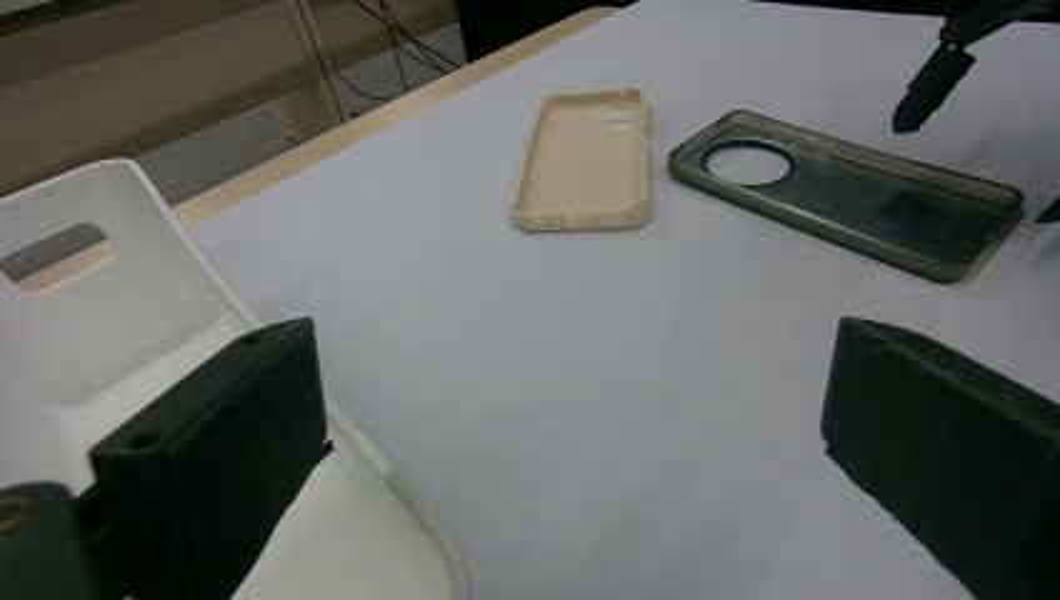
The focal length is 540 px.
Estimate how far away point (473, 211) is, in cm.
35.1
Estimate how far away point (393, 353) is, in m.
0.27
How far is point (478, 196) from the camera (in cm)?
36.4
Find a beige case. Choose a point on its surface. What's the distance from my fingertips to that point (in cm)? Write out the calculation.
Where the fingertips would meet: at (575, 336), depth ≈ 11.4 cm
Beige case: at (583, 181), depth ≈ 35.8 cm
Ahead = object depth - fingertip depth = 35.8 - 11.4 = 24.4 cm
Right of the fingertips ≈ 2.6 cm
Down from the fingertips ≈ -8.6 cm
Total distance = √(ahead² + right² + down²) = √(24.4² + 2.6² + (-8.6)²) = 26.0 cm
